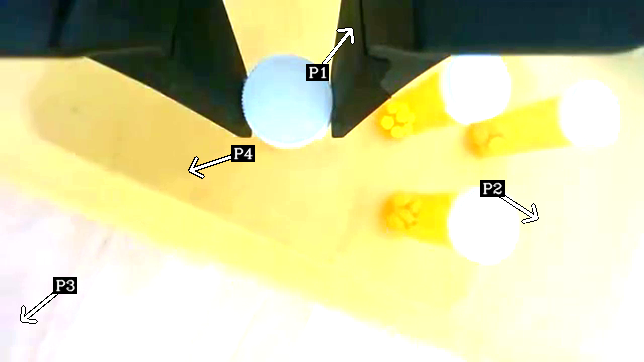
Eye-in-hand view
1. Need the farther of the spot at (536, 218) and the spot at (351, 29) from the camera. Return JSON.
{"estimate": "spot at (536, 218)"}
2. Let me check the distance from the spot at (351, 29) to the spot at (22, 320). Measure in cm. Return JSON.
{"estimate_cm": 16.5}
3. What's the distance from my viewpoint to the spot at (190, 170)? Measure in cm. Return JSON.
{"estimate_cm": 14.9}
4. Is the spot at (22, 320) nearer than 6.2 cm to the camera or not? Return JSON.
{"estimate": false}
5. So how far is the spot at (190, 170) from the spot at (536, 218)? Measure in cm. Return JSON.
{"estimate_cm": 20.4}
